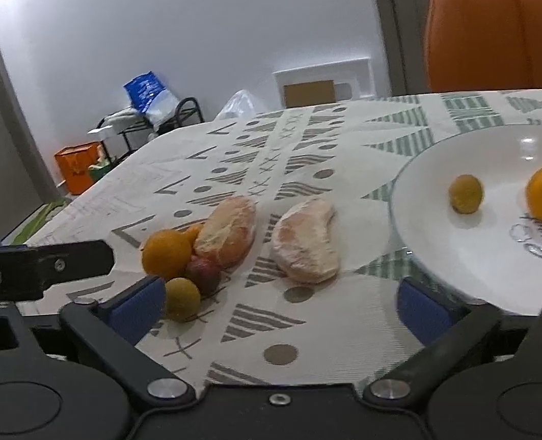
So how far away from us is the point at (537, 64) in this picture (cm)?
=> roughly 56.8 centimeters
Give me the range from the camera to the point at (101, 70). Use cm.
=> roughly 199.4 centimeters
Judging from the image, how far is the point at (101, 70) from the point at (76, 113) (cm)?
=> roughly 41.9 centimeters
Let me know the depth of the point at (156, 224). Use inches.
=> roughly 13.3 inches
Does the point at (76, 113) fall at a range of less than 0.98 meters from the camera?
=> no
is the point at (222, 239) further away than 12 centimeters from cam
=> yes
